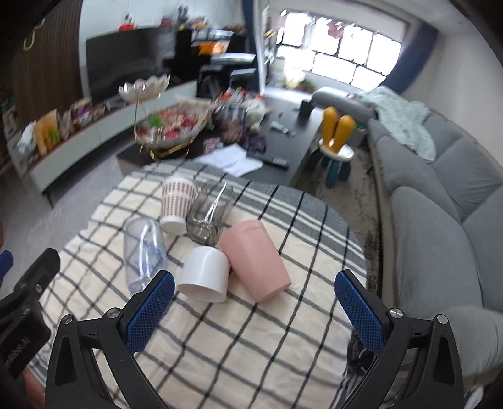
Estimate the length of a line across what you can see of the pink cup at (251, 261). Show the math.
Real size: about 6.5 cm
Edge pixels: (234, 271), (275, 249)
Size in the image = sqrt((275 - 234)^2 + (271 - 249)^2) = 47 px
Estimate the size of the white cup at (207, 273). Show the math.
Real size: about 6.0 cm
Edge pixels: (182, 269), (228, 278)
Size in the image = sqrt((228 - 182)^2 + (278 - 269)^2) = 47 px
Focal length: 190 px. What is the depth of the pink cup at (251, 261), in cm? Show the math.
Distance = focal length * real size / size in the image = 190 * 6.5 / 47 = 26.3 cm
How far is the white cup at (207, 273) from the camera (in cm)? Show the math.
Distance = focal length * real size / size in the image = 190 * 6.0 / 47 = 24.3 cm
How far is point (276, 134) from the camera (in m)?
0.842
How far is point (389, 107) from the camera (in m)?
1.483
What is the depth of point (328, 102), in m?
1.848
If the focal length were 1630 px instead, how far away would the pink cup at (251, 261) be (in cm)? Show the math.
Distance = focal length * real size / size in the image = 1630 * 6.5 / 47 = 225.4 cm
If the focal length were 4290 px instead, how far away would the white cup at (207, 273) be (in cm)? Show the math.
Distance = focal length * real size / size in the image = 4290 * 6.0 / 47 = 547.7 cm
